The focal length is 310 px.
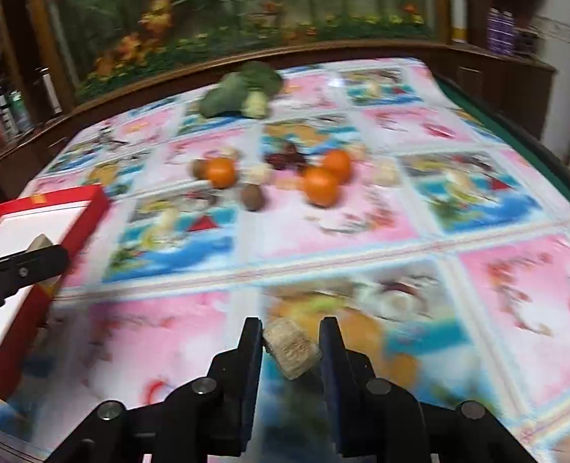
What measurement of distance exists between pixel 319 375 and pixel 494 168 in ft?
0.905

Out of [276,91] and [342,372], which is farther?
[276,91]

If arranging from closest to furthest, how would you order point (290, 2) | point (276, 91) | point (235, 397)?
point (235, 397), point (276, 91), point (290, 2)

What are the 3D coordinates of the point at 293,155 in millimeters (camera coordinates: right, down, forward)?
(9, -77, 311)

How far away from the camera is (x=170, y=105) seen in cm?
53.0

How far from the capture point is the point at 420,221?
0.228m

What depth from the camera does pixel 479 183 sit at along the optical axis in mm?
255

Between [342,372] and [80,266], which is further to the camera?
[80,266]

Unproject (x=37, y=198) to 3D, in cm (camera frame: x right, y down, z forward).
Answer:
(-33.1, -5.0, 32.4)

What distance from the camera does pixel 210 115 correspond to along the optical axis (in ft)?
1.551

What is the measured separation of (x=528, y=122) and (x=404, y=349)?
5.107 feet

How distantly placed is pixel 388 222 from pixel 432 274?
0.194ft

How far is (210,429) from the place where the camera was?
0.208 feet

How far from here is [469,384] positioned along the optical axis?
127 millimetres

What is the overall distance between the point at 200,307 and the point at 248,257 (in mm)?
51

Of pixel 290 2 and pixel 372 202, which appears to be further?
pixel 290 2

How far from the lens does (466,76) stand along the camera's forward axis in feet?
3.496

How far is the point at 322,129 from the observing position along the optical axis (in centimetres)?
37.8

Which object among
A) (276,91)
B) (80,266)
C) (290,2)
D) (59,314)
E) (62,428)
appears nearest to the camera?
(62,428)

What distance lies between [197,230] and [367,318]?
157 mm

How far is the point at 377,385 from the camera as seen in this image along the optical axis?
0.073m

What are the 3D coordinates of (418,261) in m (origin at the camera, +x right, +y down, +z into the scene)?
(0.091, 0.020, 0.199)

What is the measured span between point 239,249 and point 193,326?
0.234 feet
